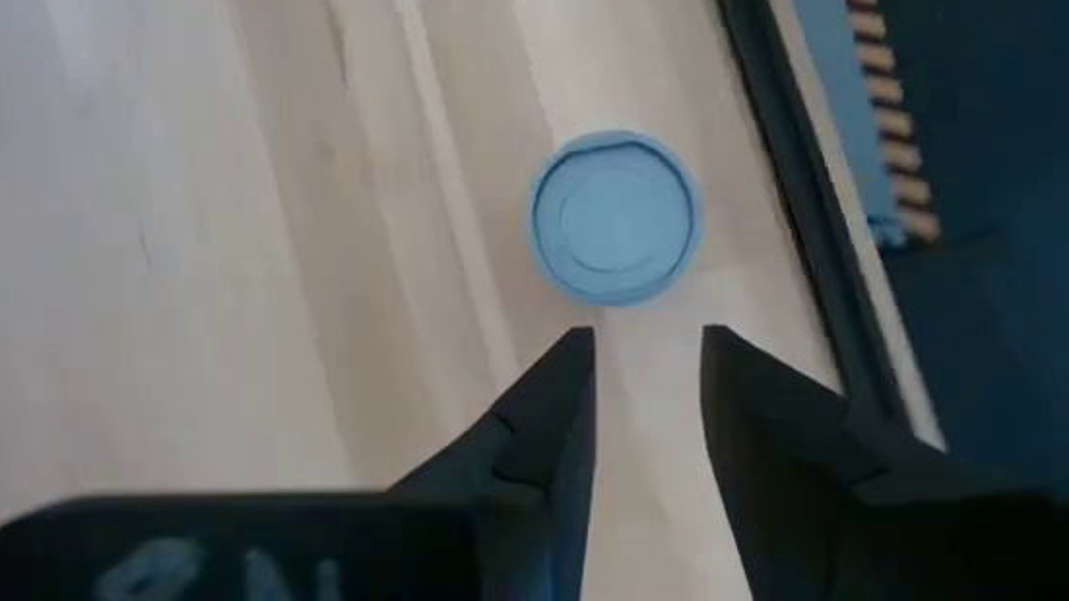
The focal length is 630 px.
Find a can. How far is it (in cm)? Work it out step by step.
Position in the image: (612, 218)
Edges: (614, 130), (614, 305)
Size in the image = 305 - 130 = 175 px
True size ≈ 6.3 cm
Depth = focal length * true size / size in the image = 630 * 6.3 / 175 = 22.7 cm
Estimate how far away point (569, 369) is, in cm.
8.4
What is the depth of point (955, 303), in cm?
30.9
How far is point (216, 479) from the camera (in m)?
0.306
